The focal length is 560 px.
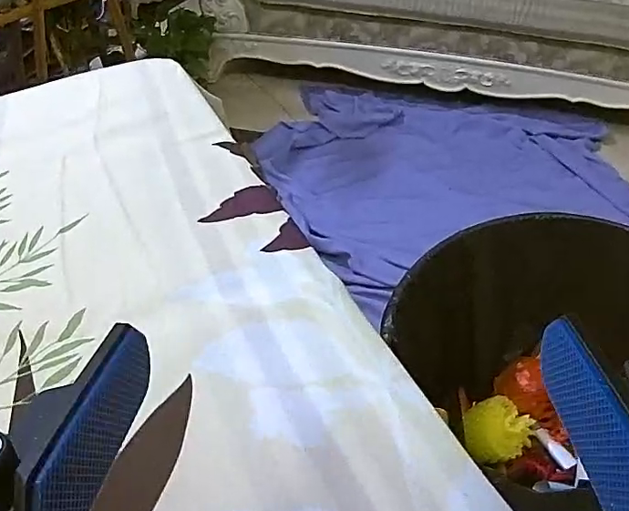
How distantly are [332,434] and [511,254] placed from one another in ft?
0.85

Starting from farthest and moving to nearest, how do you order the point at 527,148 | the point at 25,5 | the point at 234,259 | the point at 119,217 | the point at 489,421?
1. the point at 527,148
2. the point at 25,5
3. the point at 489,421
4. the point at 119,217
5. the point at 234,259

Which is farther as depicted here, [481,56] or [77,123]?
[481,56]

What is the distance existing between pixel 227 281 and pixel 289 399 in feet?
0.24

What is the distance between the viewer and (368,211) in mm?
1289

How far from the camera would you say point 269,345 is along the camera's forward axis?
0.24 meters

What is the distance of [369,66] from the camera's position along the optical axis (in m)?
1.65

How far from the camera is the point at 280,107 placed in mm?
1679

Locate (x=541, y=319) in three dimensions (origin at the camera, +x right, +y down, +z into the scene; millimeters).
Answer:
(183, 56, 428)

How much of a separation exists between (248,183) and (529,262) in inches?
9.02

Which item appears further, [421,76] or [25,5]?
[421,76]

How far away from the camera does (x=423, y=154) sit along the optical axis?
145.9 cm

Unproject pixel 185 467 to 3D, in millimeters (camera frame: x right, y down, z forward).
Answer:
(-49, 81, 198)

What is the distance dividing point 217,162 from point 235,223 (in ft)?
0.21

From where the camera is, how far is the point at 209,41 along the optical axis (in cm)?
155.5

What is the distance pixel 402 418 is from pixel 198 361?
0.09 m

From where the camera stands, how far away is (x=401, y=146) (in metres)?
1.50

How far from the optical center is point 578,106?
1623 millimetres

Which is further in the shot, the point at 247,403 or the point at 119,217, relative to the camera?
the point at 119,217

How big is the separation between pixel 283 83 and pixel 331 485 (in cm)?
175.2

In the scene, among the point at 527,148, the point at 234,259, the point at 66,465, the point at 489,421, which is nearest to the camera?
the point at 66,465

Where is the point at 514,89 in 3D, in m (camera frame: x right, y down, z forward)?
(0.604, -0.491, 1.557)

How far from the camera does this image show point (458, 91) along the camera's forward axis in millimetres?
1623
